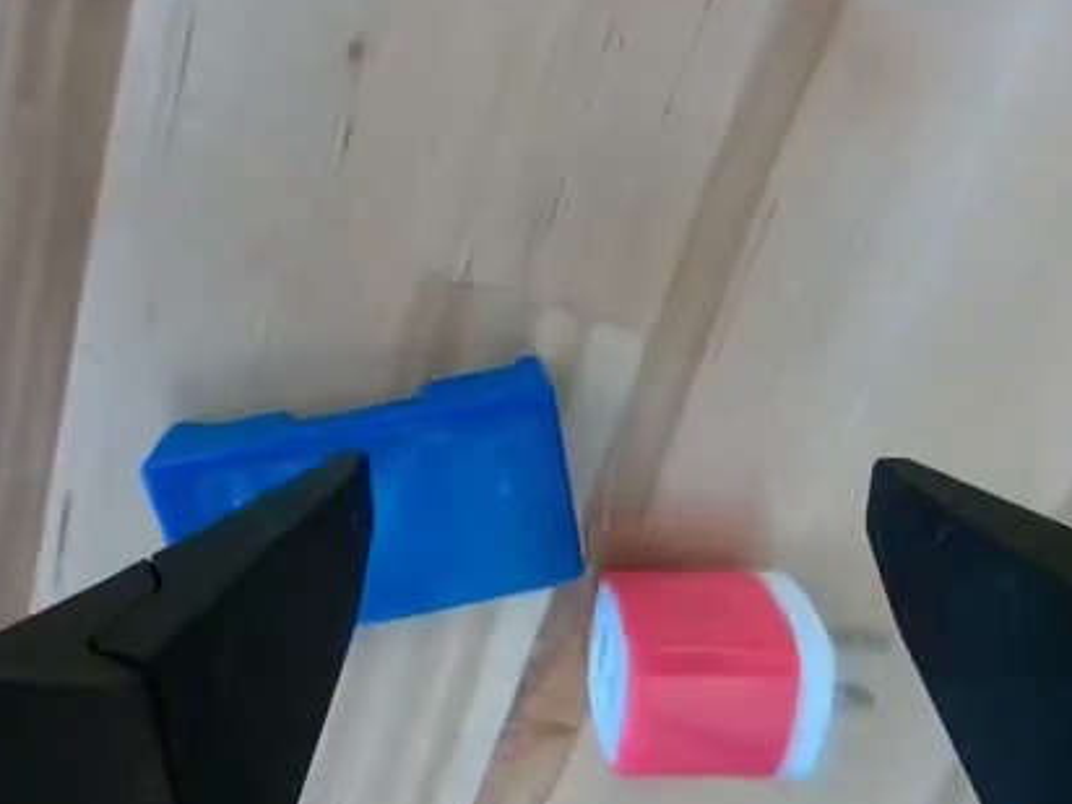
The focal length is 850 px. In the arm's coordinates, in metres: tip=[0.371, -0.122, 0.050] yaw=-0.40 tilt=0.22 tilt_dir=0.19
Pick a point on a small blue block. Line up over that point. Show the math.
Small blue block: at (464, 446)
Going straight down, the gripper lands at: (577, 448)
Error right in the image ~ -0.018 m
Error up in the image ~ 0.002 m
Image right, in the arm's axes = (cos(yaw), sin(yaw)) = (cos(-0.40), sin(-0.40)) = (0.921, -0.389)
Image up, in the arm's axes = (-sin(yaw), cos(yaw)) = (0.389, 0.921)
Move = error right * image right + error up * image up = -0.018 * (0.921, -0.389) + 0.002 * (0.389, 0.921) = (-0.016, 0.009) m
New position = tip + move = (0.371, -0.122) + (-0.016, 0.009) = (0.355, -0.113) m
Length of the move = sqrt((-0.016)**2 + 0.009**2) = 0.018 m
Lined up before the move (within 0.02 m)? 0.018 < 0.02, so yes
